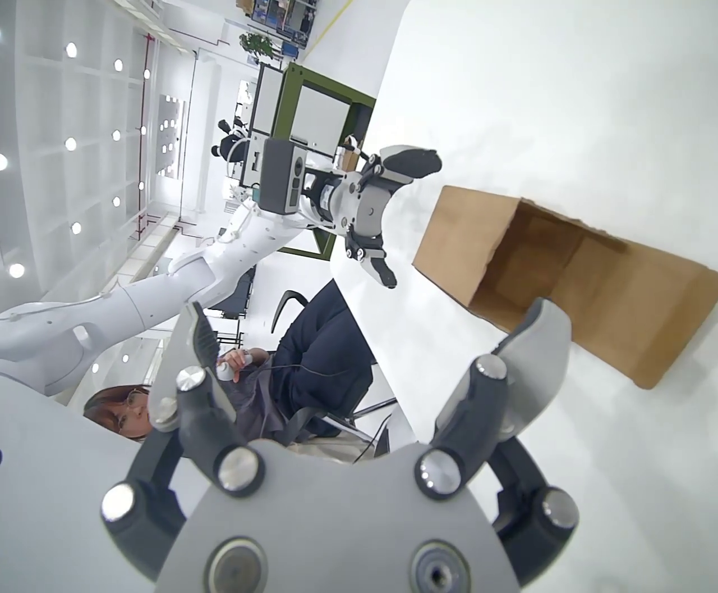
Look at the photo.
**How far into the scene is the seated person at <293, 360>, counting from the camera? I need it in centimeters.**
87.1 centimeters

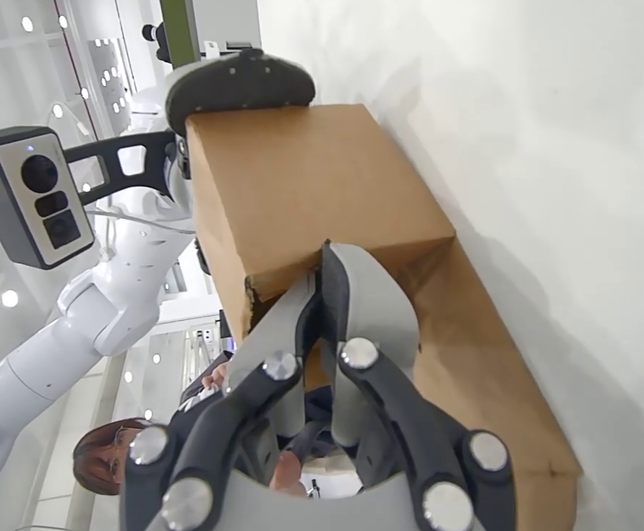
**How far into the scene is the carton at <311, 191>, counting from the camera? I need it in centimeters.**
13.4 centimeters

